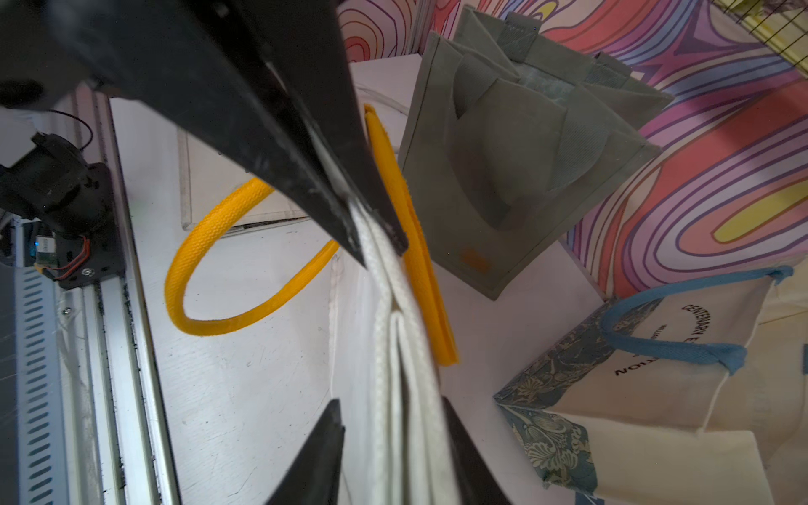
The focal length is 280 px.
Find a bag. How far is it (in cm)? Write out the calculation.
Position in the image: (523, 142)
Edges: (415, 86), (593, 205)
Size in the image = sqrt((593 - 415)^2 + (205 - 86)^2) = 214 px
Real size ≈ 25.3 cm
Depth = focal length * real size / size in the image = 280 * 25.3 / 214 = 33.1 cm
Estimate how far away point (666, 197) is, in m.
0.460
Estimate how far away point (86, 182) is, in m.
0.404
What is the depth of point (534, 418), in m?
0.371
